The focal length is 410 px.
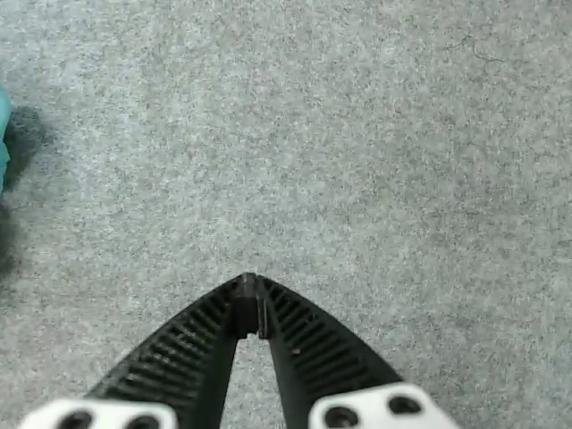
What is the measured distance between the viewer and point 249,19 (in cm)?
27.7

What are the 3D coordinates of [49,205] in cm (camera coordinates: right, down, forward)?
(-15.1, -0.4, 27.2)

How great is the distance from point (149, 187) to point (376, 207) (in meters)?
0.15

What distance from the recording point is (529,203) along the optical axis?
0.27m

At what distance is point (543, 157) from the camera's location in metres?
0.28

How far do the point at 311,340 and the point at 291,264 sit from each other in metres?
0.17

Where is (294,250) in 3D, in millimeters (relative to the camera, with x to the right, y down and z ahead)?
(12, 26, 272)

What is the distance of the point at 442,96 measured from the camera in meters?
0.28

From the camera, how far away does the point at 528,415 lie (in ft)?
0.89

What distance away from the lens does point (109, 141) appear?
274 mm

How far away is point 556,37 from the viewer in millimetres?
278

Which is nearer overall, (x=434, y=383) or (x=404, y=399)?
(x=404, y=399)

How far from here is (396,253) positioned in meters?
0.27

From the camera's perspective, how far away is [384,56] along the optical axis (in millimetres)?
276

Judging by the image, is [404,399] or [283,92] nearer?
[404,399]

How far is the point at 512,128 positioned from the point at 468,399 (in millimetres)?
184

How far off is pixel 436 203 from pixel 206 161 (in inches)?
6.17

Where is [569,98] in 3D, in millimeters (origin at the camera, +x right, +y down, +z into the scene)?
(200, -77, 277)

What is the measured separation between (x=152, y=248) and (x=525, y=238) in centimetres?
24.9

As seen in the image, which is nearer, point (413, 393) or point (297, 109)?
point (413, 393)

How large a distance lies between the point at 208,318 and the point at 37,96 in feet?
0.80
